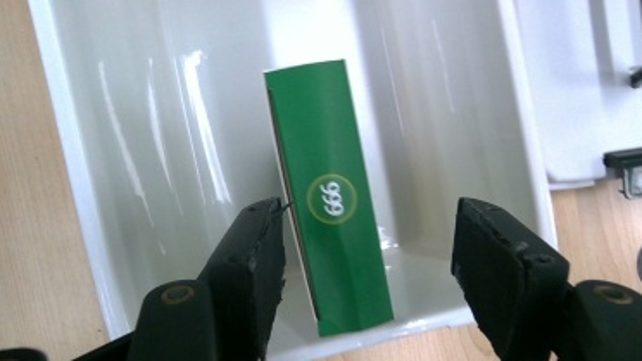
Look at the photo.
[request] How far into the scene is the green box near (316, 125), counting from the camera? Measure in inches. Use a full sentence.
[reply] Relative to the camera, the green box near (316, 125) sits at a depth of 4.8 in.
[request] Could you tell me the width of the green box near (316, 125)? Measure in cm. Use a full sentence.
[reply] The green box near (316, 125) is roughly 2.5 cm across.
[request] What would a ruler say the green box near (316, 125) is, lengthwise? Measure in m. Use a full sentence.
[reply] From one end to the other, the green box near (316, 125) is roughly 0.089 m.
